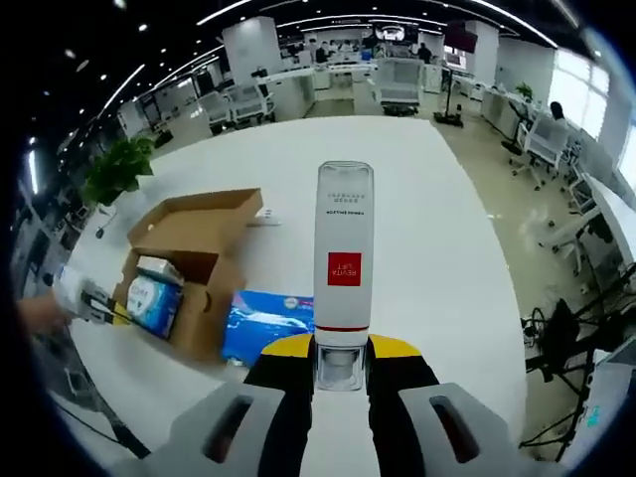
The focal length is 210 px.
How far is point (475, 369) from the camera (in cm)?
21.7
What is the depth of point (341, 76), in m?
3.67
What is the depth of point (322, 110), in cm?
290.1
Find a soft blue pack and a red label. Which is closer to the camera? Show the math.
Soft blue pack: pixel (261, 318), depth ≈ 22.8 cm
Red label: pixel (343, 263), depth ≈ 9.4 cm
Depths: 9.4 < 22.8
Closer to the camera: red label
